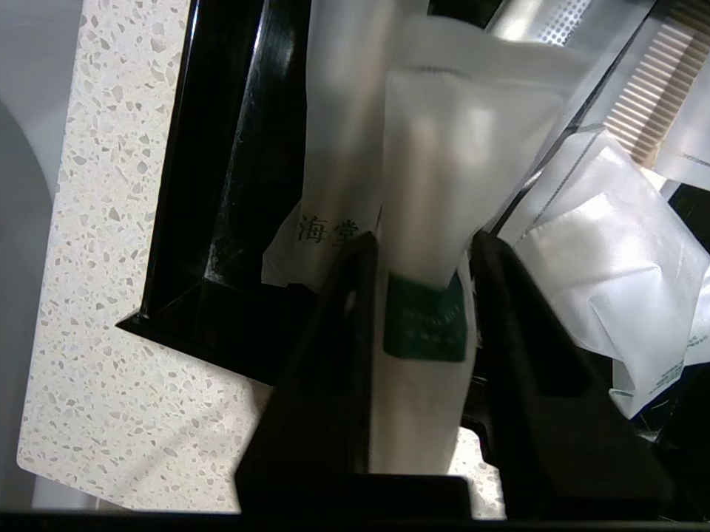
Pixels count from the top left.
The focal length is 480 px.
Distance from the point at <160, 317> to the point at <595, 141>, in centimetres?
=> They're about 15 cm apart.
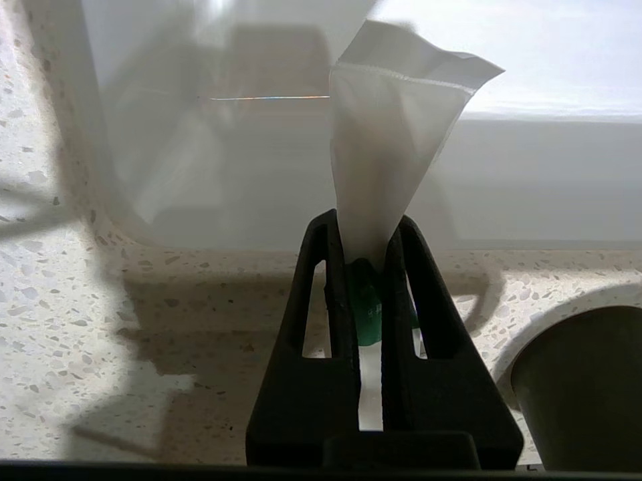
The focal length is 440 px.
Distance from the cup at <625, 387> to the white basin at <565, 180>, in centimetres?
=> They're about 10 cm apart.
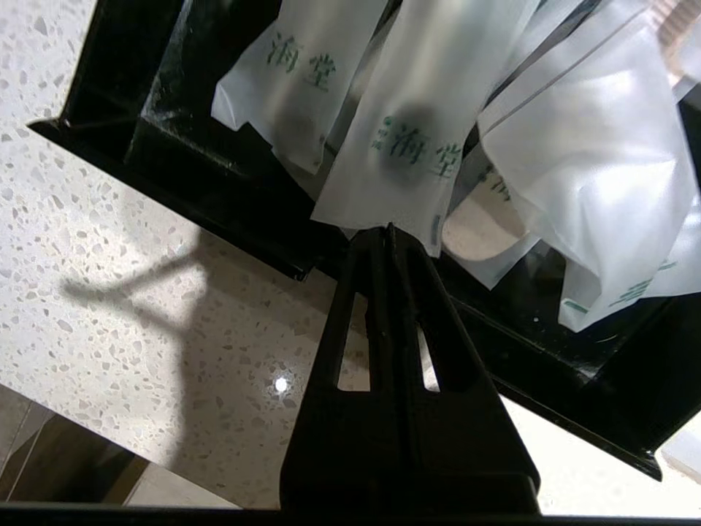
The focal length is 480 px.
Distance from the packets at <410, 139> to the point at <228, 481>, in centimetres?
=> They're about 18 cm apart.
